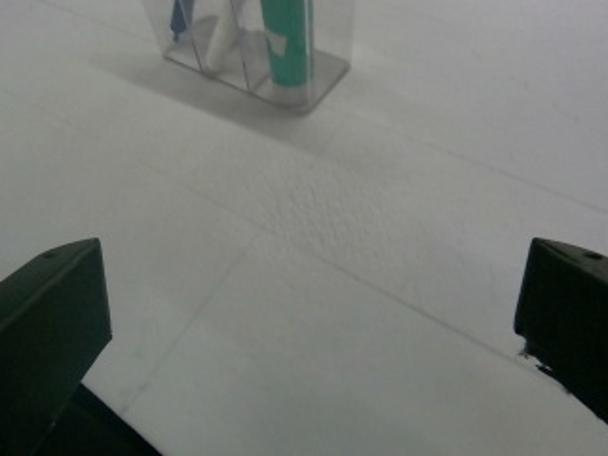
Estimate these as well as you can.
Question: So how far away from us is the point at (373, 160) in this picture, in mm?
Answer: Roughly 236 mm from the viewpoint.

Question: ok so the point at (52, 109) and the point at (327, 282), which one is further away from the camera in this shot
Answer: That would be the point at (52, 109).

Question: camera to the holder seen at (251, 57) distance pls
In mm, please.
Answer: Roughly 238 mm from the viewpoint.

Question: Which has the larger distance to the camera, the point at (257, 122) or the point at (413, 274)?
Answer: The point at (257, 122).

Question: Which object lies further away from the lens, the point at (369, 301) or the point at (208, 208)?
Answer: The point at (208, 208), I'd say.

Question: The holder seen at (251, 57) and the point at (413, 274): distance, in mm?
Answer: roughly 151 mm

